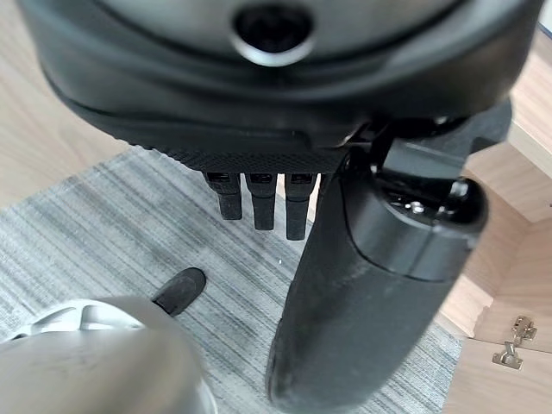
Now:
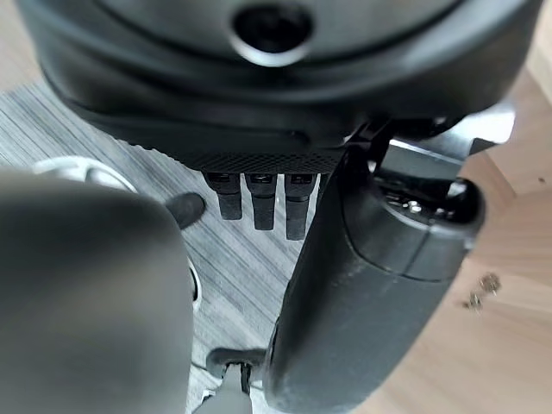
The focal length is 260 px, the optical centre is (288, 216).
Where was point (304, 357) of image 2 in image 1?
on the gripper
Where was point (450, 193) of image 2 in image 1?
on the gripper
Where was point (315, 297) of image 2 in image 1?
on the gripper
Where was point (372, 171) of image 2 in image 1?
on the gripper
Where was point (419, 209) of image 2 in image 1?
on the gripper
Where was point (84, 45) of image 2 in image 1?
on the gripper
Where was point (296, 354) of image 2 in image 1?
on the gripper
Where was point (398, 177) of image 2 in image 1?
on the gripper
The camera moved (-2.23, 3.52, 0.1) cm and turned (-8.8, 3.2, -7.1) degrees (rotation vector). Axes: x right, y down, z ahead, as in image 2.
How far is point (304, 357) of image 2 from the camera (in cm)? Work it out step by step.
Same point in image 1: it moves with the camera, so can't triangulate
Depth ≈ 7.6 cm
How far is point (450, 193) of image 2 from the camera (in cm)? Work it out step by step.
Same point in image 1: it moves with the camera, so can't triangulate
Depth ≈ 5.7 cm
